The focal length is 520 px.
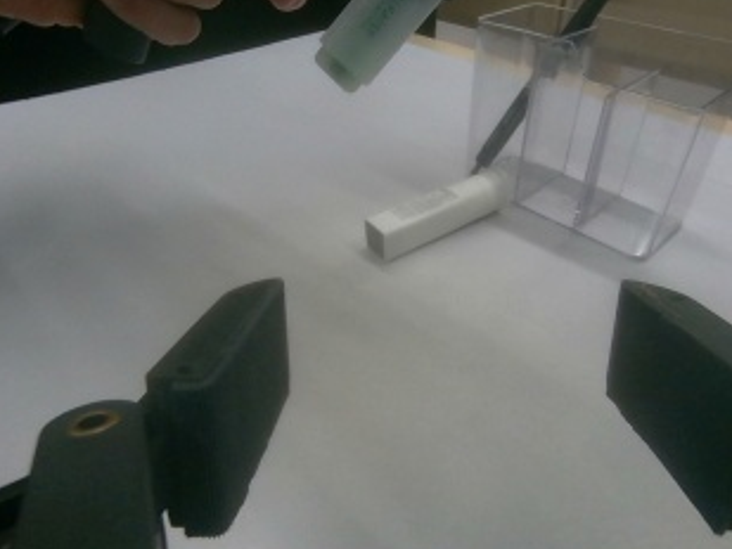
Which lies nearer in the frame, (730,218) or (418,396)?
(418,396)

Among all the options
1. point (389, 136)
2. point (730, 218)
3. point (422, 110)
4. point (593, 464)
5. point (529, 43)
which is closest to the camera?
point (593, 464)

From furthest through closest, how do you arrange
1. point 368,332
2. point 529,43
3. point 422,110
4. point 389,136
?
point 422,110 → point 389,136 → point 529,43 → point 368,332

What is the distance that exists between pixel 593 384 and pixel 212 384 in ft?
0.60

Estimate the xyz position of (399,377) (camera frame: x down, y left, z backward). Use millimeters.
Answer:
(43, -14, -215)

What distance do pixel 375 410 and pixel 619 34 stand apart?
0.24 m

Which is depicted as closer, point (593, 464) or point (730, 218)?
point (593, 464)

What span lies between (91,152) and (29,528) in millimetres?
389

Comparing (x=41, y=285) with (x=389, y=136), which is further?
(x=389, y=136)

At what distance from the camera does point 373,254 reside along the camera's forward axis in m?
0.28

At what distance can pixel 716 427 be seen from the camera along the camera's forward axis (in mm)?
70

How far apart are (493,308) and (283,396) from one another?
0.17 m

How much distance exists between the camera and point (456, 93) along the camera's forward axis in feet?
1.52

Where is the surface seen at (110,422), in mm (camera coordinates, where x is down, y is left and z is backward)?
(19, 32, -66)

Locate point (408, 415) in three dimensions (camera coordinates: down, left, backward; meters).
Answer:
(0.055, -0.017, -0.200)

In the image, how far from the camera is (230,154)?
37.6 centimetres

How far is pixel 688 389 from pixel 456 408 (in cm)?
13.2

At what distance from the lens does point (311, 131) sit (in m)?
0.41

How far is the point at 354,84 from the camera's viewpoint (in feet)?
0.67

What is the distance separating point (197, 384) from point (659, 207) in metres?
0.25

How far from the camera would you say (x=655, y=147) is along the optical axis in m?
0.23

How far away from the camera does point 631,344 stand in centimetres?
9.1

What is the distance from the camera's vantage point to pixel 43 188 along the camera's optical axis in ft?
1.13
